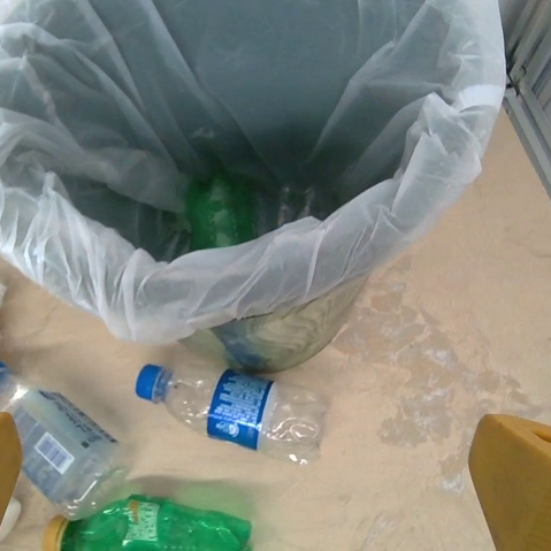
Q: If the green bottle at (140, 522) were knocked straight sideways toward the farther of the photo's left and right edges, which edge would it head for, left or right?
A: right
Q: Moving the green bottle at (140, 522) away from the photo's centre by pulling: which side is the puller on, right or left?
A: left
